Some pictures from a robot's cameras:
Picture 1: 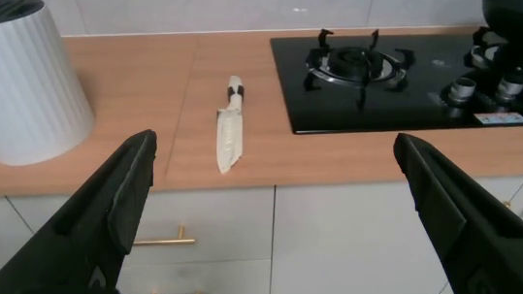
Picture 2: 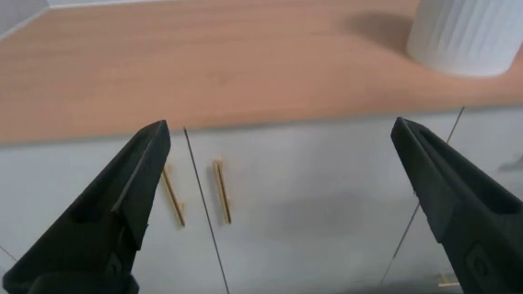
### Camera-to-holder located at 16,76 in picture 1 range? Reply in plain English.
The depth is 0.379 m.

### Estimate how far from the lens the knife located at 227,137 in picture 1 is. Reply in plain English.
That's 0.481 m.

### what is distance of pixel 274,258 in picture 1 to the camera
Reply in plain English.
It's 0.610 m away.

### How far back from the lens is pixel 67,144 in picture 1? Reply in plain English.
I'd say 0.465 m.

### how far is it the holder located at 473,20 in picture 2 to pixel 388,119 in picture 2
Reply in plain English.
Around 0.169 m, point to point.

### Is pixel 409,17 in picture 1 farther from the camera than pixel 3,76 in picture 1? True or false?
true

